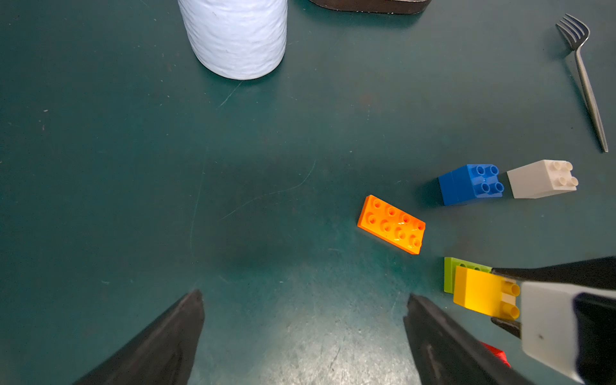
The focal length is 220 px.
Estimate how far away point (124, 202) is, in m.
0.181
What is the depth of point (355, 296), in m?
0.193
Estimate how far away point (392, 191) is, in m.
0.228
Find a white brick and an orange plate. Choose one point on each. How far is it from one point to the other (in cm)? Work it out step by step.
White brick: at (540, 177), depth: about 23.2 cm
Orange plate: at (391, 225), depth: about 20.7 cm
Gap across the image: about 17.6 cm
Depth gap = 23.2 - 20.7 = 2.5 cm
Straight-line distance = sqrt(gap across the image^2 + depth gap^2) = sqrt(17.6^2 + 2.5^2) = 17.8 cm
